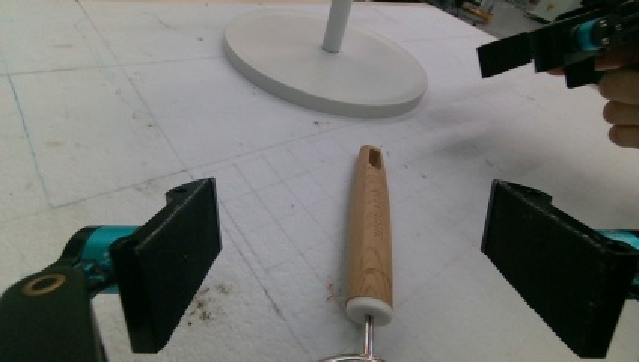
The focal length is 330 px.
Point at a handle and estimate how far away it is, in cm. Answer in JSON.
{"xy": [369, 297], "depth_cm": 13.6}
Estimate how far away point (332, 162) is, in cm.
22.5
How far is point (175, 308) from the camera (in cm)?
7.3
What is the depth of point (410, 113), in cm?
30.2
